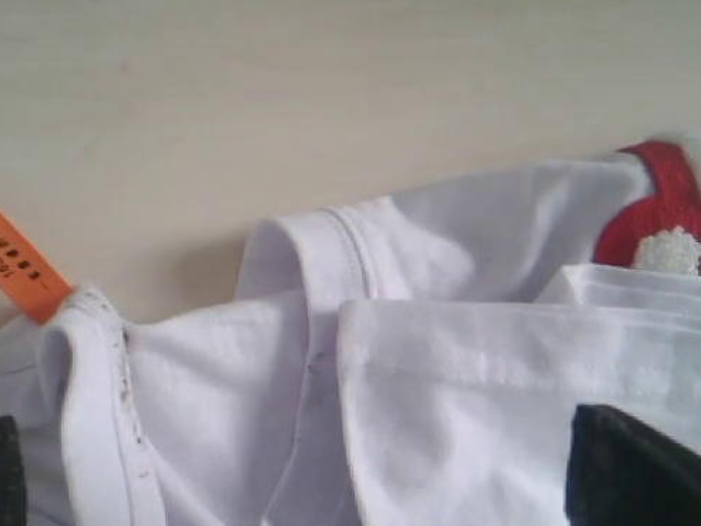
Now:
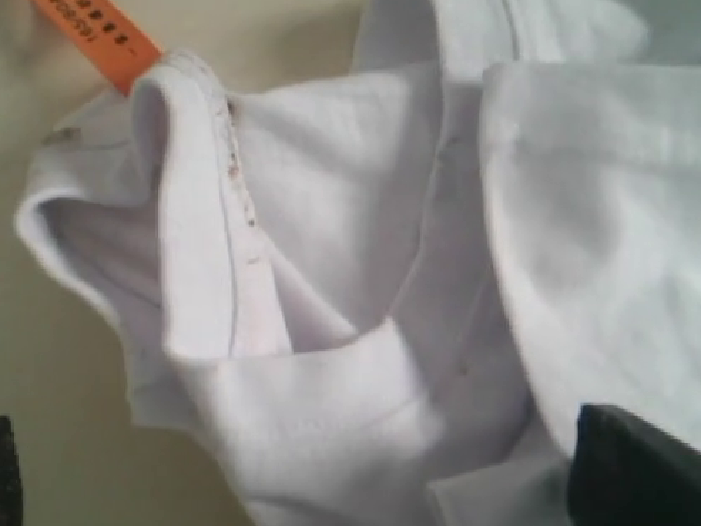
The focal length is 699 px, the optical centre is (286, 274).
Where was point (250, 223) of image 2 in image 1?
[138, 441]
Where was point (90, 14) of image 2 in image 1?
[7, 253]
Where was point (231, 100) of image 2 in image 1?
[127, 330]
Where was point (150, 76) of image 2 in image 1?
[58, 321]
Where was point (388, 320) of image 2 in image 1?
[264, 522]
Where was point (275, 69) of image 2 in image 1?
[171, 290]
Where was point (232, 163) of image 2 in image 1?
[124, 388]
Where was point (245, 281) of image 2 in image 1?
[133, 500]
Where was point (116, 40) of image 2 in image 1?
[29, 276]
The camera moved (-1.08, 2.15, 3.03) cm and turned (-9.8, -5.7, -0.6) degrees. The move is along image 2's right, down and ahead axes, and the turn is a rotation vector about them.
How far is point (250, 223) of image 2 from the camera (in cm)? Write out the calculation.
In image 1: (138, 441)
Lens distortion: small
Corrected for the turn = (138, 441) rotated by (9.8, 5.7, 0.6) degrees = (211, 316)
Disparity in y = 316 - 223 = 93 px
Pixels from centre = 316 - 274 = 42 px
Depth = (focal length · move down - pixels from centre · move ahead) / disparity = (699 · 2.15 - 42 · 3.03) / 93 = (1502.85 - 127.26) / 93 = 1375.59 / 93 = 14.8 cm
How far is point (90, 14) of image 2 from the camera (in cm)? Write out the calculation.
In image 1: (7, 253)
Lens distortion: small
Corrected for the turn = (7, 253) rotated by (9.8, 5.7, 0.6) degrees = (81, 132)
Disparity in y = 132 - 14 = 118 px
Pixels from centre = 132 - 274 = -142 px
Depth = (focal length · move down - pixels from centre · move ahead) / disparity = (699 · 2.15 - (-142) · 3.03) / 118 = (1502.85 - (-430.26)) / 118 = 1933.11 / 118 = 16.4 cm
